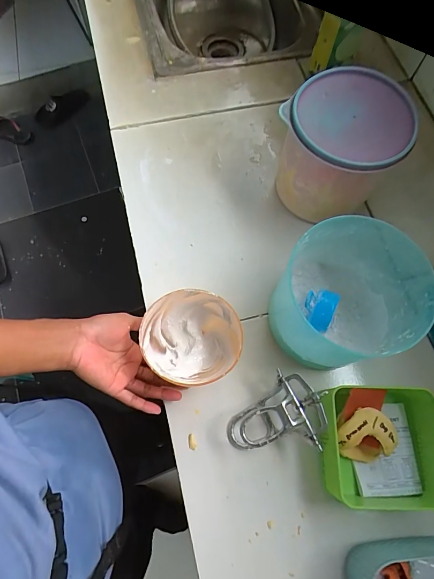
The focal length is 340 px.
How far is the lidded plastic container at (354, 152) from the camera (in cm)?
51.6
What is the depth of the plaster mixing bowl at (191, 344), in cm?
44.0
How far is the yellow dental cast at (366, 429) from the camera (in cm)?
41.9
